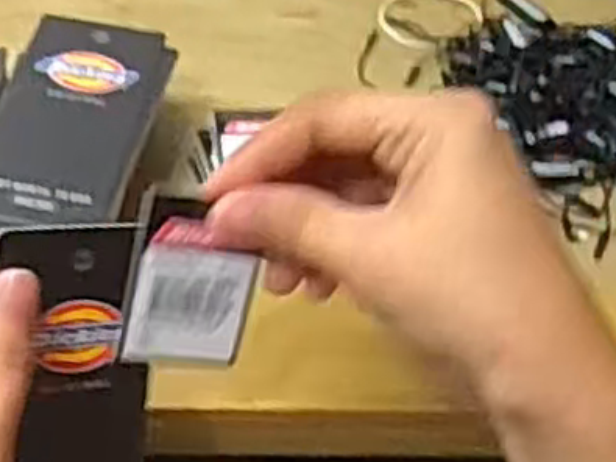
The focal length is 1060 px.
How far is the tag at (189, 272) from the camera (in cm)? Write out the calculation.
Endpoints: (193, 198), (193, 366)
True size ≈ 4.7 cm
Apparent size = 366 - 198 = 168 px
Distance from the camera = focal length · true size / apparent size = 1060 · 4.7 / 168 = 29.7 cm
